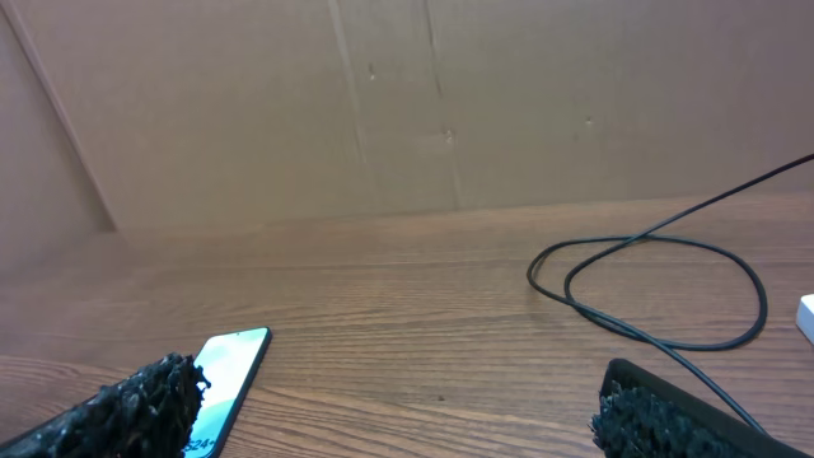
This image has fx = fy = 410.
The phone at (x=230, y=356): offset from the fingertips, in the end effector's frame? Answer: left 178 millimetres, then down 224 millimetres, then forward 254 millimetres
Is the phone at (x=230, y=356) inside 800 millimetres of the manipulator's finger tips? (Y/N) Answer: Y
